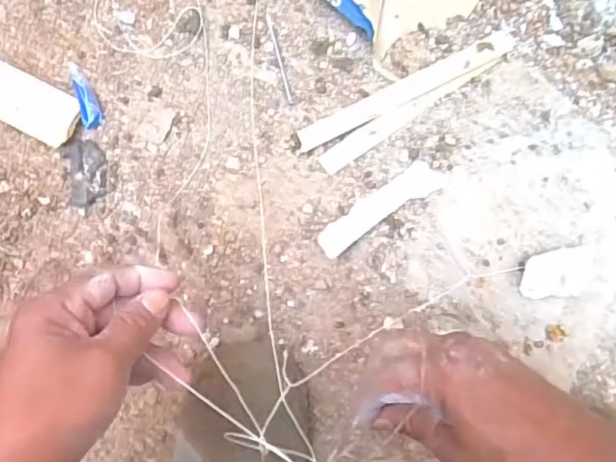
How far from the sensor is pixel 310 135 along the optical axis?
0.45 m

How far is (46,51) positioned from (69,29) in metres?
0.03

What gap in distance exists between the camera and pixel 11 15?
0.46 metres

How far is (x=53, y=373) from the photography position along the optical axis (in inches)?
10.97

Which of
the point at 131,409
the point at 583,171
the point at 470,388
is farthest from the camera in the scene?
the point at 131,409

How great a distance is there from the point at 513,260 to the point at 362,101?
168 mm

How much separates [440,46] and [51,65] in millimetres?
309

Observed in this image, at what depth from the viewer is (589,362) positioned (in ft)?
1.48

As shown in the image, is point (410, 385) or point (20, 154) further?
point (20, 154)

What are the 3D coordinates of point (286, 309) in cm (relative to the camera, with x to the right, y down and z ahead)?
(-1.7, 6.3, 45.8)

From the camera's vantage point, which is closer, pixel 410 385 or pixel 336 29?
pixel 410 385

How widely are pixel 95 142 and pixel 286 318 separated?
207 millimetres

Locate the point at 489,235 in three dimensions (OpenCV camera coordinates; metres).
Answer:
(0.137, 0.004, 0.430)

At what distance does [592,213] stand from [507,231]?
65 mm

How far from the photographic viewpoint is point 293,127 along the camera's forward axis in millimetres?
452

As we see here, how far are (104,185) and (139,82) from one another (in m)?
0.09

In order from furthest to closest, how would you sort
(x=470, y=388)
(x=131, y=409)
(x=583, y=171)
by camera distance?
(x=131, y=409) → (x=583, y=171) → (x=470, y=388)

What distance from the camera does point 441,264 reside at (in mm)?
434

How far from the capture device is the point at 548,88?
440 millimetres

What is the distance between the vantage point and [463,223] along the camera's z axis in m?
0.43

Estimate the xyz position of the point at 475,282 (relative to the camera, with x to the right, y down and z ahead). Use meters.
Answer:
(0.127, 0.039, 0.431)

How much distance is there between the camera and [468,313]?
43.6cm
